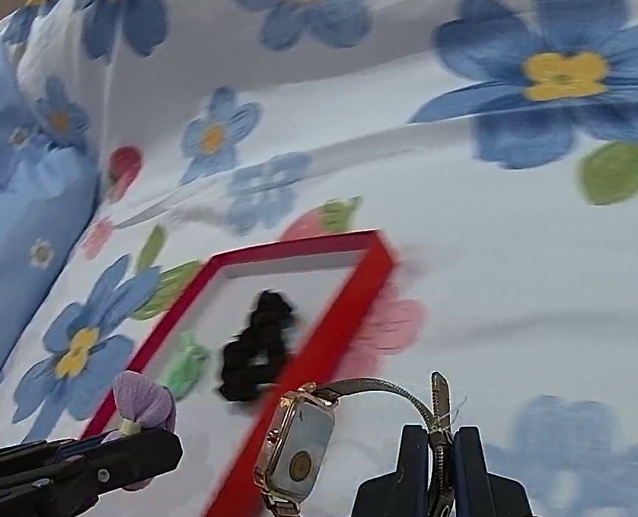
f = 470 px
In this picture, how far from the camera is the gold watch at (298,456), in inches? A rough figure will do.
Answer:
~5 in.
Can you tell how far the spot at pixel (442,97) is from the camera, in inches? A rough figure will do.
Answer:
~17 in.
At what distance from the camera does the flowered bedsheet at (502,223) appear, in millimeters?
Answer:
~275 mm.
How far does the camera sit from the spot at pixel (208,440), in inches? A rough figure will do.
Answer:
~11 in.
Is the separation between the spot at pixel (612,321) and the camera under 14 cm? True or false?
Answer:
False.
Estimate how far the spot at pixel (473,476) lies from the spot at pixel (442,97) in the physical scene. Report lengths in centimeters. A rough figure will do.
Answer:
~40 cm.
